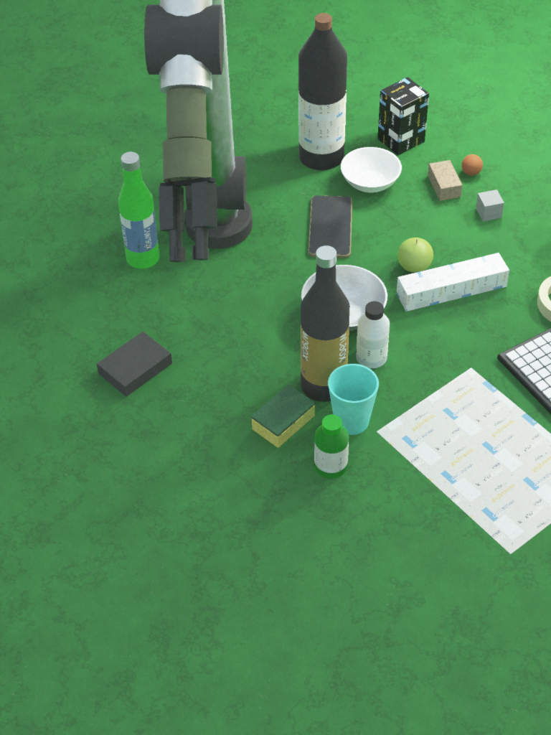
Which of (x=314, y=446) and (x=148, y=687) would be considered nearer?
(x=148, y=687)

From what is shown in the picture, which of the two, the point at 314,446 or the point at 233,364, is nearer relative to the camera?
the point at 314,446

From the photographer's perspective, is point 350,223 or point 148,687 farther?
point 350,223

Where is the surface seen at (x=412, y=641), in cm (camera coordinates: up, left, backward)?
(-38.6, -19.4, -183.8)

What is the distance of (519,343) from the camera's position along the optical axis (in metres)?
2.20

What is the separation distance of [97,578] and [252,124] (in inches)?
41.76

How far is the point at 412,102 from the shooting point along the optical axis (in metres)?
2.44

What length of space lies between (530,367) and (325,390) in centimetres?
34.3

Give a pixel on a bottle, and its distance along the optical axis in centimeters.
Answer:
(372, 336), 210.7 centimeters

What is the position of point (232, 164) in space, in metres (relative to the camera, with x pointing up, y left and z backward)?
(0.351, 0.075, -2.248)

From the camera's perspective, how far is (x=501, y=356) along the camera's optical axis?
2.16 meters

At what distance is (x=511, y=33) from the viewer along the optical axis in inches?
109.05

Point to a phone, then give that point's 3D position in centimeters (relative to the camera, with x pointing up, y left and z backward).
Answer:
(331,225), at (26.0, -10.2, -238.2)

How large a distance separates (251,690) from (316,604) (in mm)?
163

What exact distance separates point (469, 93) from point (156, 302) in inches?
32.66

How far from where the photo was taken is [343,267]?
2265 mm

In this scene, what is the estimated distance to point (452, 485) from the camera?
201.0cm

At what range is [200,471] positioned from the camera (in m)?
2.04

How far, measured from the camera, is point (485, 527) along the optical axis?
1.96 metres
